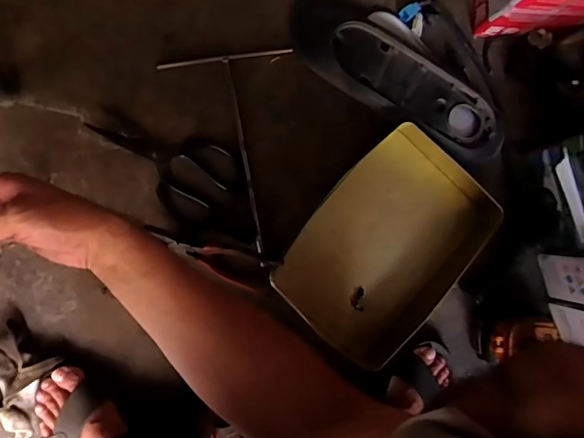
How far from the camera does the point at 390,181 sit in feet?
2.24

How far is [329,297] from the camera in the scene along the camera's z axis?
2.261 feet

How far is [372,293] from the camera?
695 millimetres

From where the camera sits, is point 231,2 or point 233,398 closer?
point 233,398

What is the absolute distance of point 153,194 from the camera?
0.64m

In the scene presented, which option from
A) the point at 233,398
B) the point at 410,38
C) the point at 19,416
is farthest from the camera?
the point at 410,38

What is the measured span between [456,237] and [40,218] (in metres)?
0.56

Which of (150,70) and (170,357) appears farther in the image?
(150,70)

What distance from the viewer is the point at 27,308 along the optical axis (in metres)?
0.62

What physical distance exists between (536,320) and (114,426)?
1.989 feet

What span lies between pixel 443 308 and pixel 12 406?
626 millimetres

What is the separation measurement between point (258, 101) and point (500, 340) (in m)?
0.49

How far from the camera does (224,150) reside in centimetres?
65.6

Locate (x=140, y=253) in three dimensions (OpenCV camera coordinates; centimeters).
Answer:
(-12.8, 2.9, 38.7)

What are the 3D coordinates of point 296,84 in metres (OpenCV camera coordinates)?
(0.006, -0.194, 0.663)

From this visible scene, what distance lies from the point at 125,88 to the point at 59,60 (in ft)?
0.31

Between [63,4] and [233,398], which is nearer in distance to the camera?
[233,398]

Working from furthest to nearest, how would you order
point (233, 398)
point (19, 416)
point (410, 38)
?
point (410, 38), point (19, 416), point (233, 398)

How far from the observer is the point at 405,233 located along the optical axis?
69.5 centimetres

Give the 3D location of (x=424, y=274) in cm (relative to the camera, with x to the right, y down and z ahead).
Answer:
(20.0, 8.4, 69.7)

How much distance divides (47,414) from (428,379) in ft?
1.73

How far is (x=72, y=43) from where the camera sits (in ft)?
2.06

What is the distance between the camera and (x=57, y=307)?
629mm
